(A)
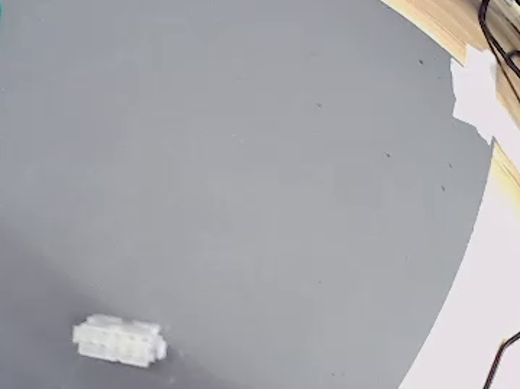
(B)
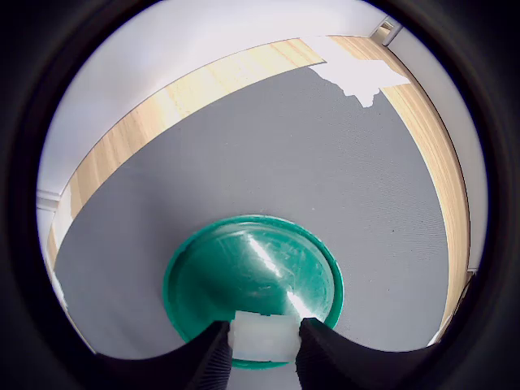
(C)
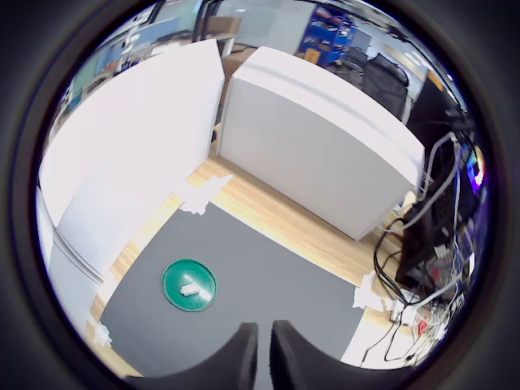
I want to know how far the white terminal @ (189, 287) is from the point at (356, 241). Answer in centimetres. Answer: 32.7
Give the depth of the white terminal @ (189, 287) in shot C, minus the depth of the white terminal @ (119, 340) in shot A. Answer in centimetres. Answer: 19.1
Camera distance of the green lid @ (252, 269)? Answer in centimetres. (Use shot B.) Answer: 9.9
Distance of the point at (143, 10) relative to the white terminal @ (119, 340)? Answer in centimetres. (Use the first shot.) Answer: 13.9
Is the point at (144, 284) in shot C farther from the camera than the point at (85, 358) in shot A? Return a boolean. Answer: True
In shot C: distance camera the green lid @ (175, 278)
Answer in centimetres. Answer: 30.6
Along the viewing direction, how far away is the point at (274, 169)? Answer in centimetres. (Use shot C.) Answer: 41.6
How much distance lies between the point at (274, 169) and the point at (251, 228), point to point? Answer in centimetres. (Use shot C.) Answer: 11.3
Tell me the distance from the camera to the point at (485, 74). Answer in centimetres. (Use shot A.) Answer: 18.7
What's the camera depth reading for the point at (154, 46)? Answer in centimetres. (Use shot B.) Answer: 6.6
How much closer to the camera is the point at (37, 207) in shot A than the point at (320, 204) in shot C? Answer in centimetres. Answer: 27.7
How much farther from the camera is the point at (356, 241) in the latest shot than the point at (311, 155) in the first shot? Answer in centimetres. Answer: 27.2
